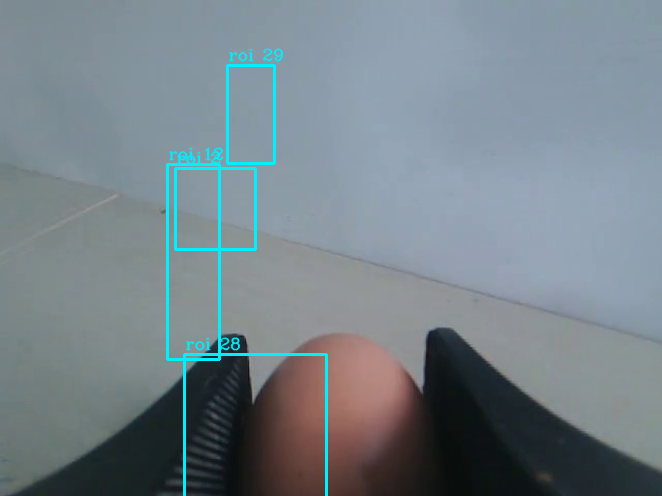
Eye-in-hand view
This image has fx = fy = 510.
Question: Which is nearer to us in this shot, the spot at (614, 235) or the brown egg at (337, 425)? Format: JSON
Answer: {"value": "brown egg at (337, 425)"}

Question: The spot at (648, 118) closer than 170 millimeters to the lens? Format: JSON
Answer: {"value": false}

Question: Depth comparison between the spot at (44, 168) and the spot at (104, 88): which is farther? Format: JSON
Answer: {"value": "spot at (44, 168)"}

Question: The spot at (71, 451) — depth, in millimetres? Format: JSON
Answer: {"value_mm": 386}

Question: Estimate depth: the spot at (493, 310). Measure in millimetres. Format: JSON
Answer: {"value_mm": 466}

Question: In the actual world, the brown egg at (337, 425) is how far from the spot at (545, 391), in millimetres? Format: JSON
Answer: {"value_mm": 339}

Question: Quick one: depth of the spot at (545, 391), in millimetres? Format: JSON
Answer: {"value_mm": 381}

